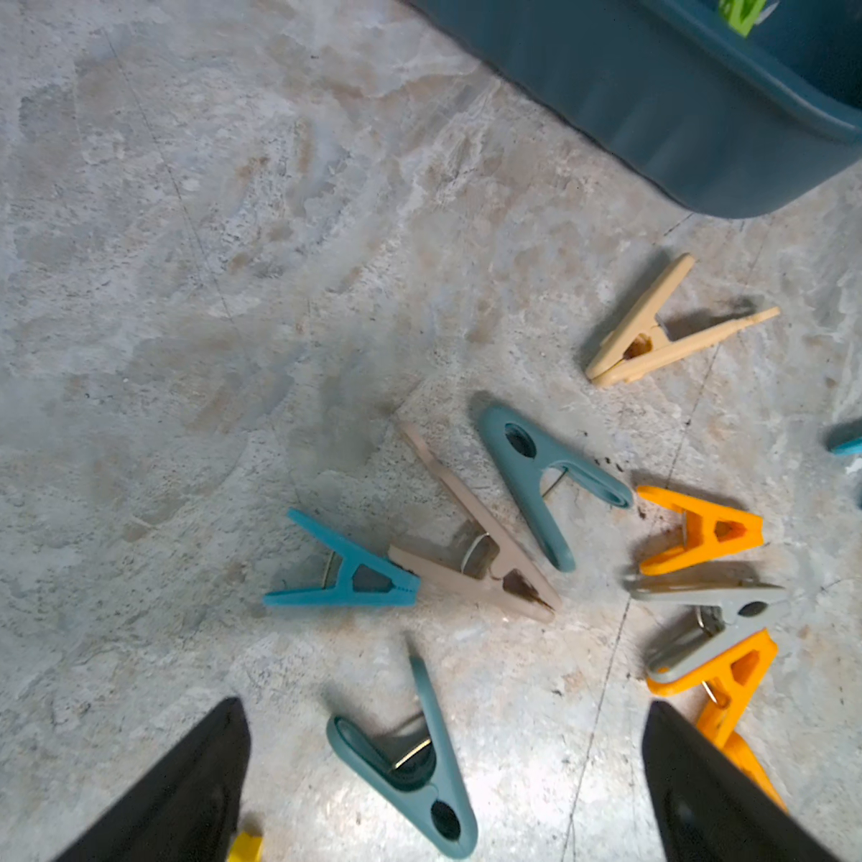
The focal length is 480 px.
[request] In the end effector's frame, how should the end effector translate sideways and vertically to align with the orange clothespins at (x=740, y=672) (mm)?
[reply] 105 mm right, 59 mm down
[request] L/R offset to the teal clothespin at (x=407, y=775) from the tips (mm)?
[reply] 12 mm left
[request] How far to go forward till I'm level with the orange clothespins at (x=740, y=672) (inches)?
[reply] approx. 2.2 in
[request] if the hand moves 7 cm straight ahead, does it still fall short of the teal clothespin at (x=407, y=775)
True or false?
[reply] false
